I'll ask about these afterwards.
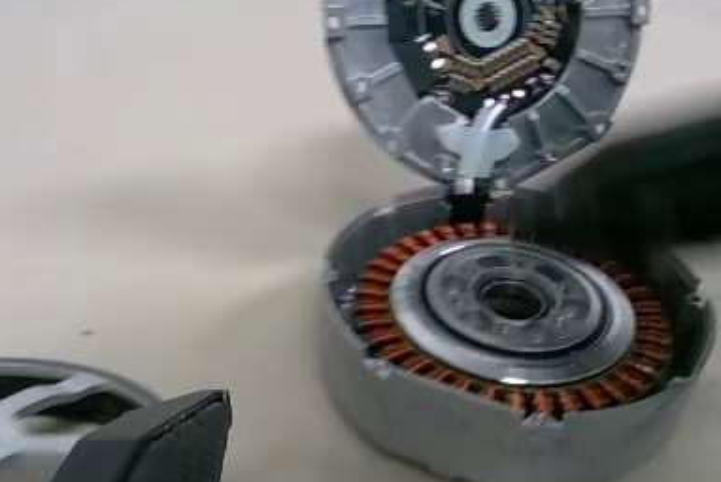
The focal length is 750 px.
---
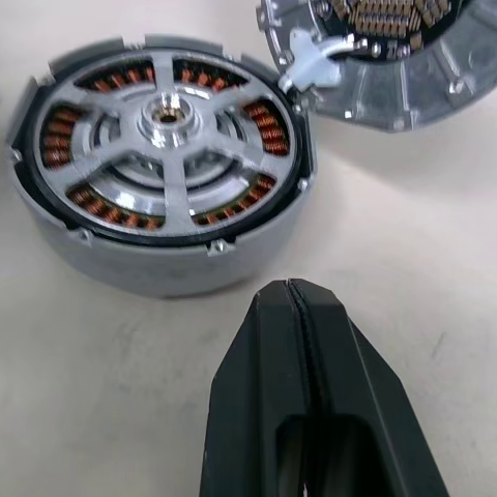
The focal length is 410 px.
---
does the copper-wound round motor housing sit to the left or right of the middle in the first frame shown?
right
